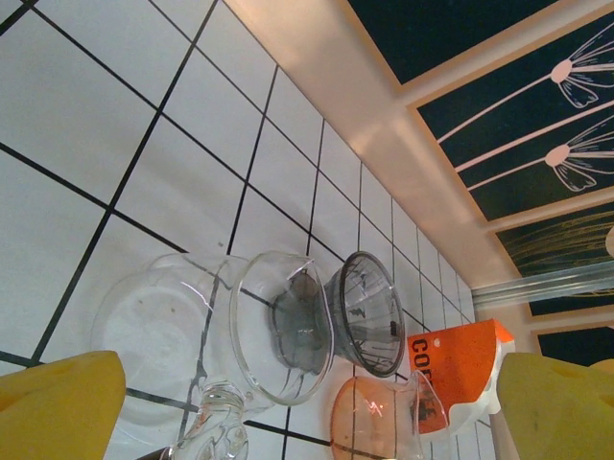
point (106, 146) range from camera: 25.8 cm
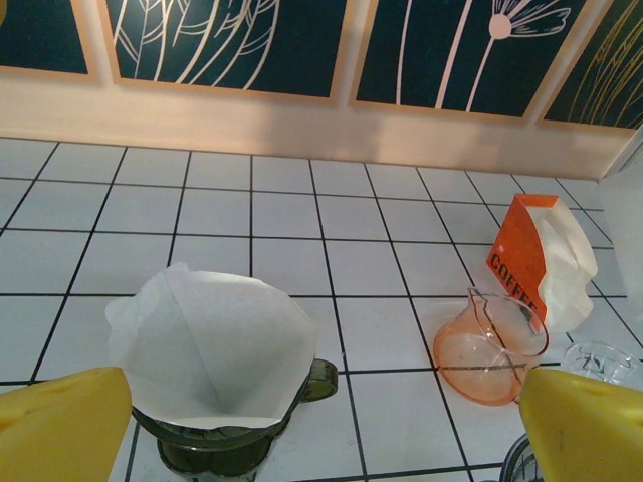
the orange cup located at (492, 346) range from camera: 47.0 cm
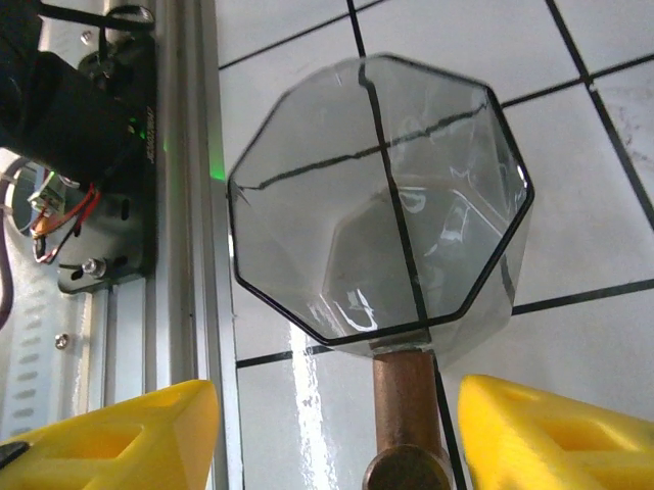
point (358, 452) range from camera: 17.7 cm
